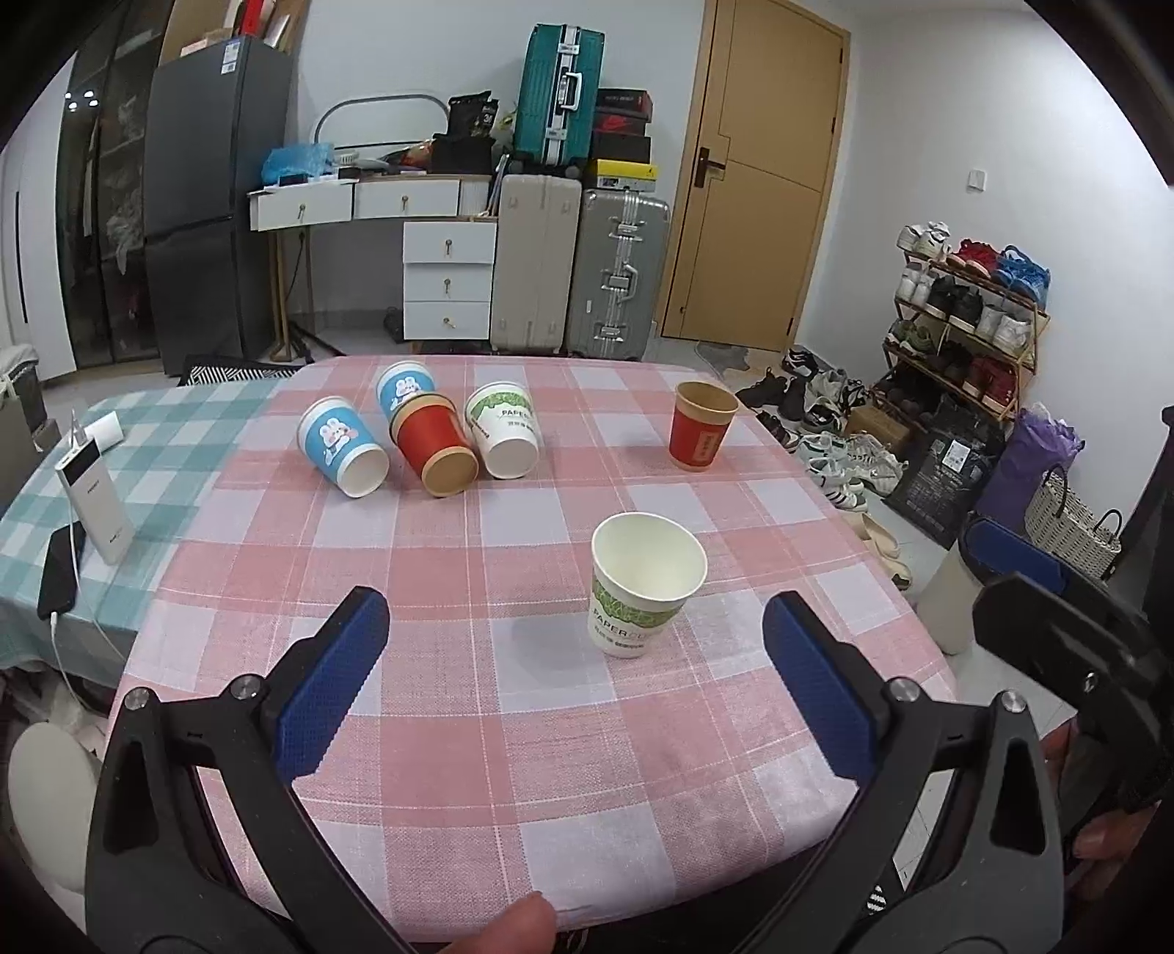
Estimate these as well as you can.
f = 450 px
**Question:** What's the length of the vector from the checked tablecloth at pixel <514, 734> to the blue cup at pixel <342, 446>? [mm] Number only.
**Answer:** 283

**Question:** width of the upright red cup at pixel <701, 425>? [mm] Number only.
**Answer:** 62

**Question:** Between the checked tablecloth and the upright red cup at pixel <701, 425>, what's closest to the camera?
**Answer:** checked tablecloth

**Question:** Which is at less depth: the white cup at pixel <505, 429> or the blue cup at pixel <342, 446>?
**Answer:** blue cup

